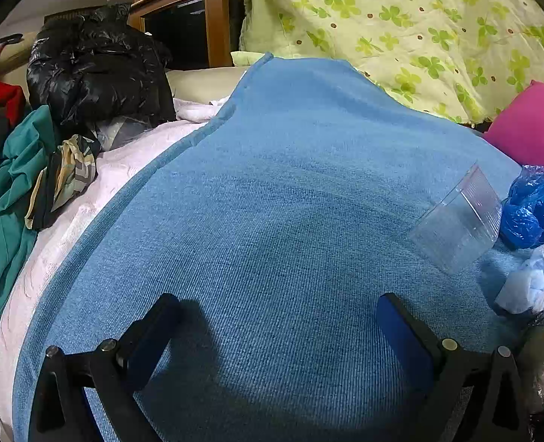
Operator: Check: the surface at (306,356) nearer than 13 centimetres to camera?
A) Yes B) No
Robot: A) Yes
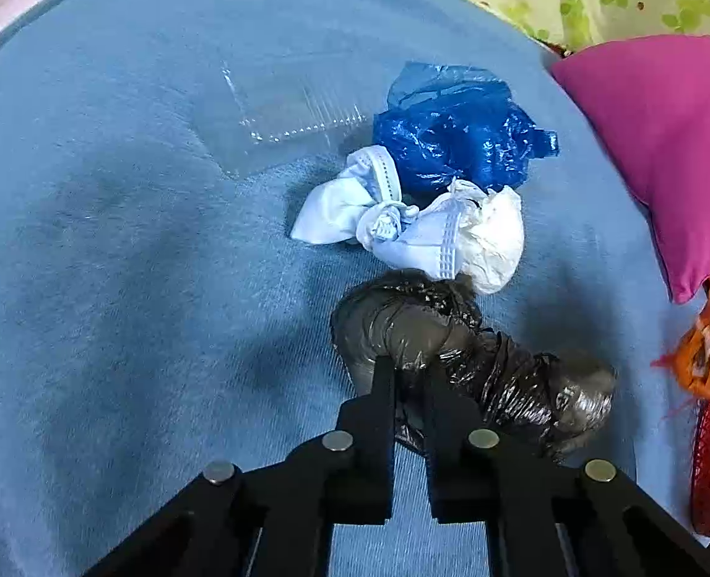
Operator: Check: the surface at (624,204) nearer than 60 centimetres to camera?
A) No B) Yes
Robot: B) Yes
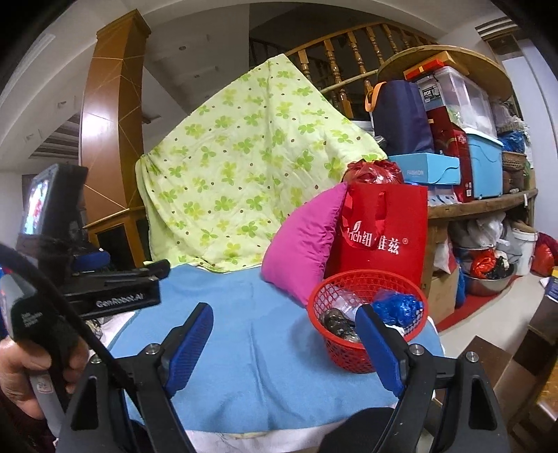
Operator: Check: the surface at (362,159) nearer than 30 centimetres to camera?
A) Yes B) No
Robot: B) No
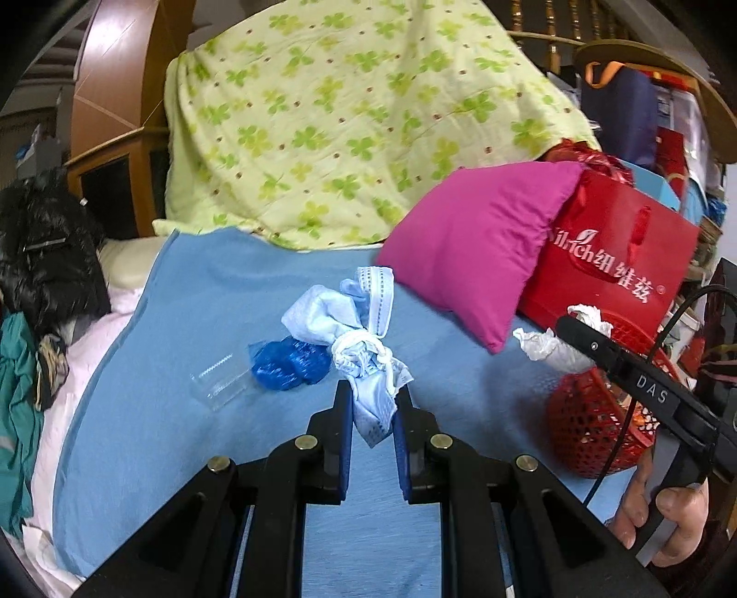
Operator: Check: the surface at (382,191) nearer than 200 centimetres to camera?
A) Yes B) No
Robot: A) Yes
